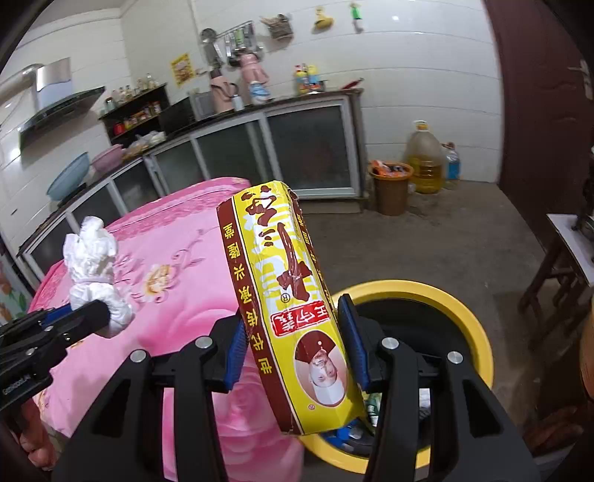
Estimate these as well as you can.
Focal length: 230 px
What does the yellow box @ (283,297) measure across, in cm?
3.8 centimetres
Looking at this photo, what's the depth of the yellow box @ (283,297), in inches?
3.5 inches
